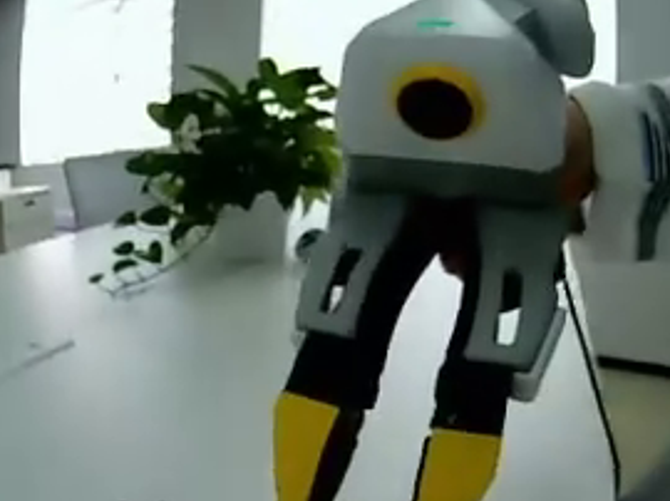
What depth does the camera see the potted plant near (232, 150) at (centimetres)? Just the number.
85.8
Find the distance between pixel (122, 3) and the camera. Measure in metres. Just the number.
3.126
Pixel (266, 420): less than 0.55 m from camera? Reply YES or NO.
YES
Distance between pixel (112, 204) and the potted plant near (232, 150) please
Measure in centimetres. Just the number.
95.8
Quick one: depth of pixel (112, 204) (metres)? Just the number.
1.635
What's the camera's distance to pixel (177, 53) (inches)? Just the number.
113.1
